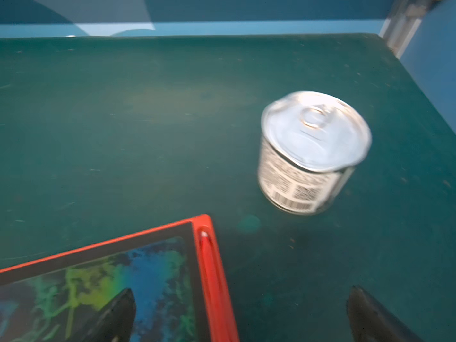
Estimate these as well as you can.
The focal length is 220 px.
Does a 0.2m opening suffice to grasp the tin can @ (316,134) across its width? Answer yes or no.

Yes

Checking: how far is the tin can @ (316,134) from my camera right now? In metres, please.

0.165

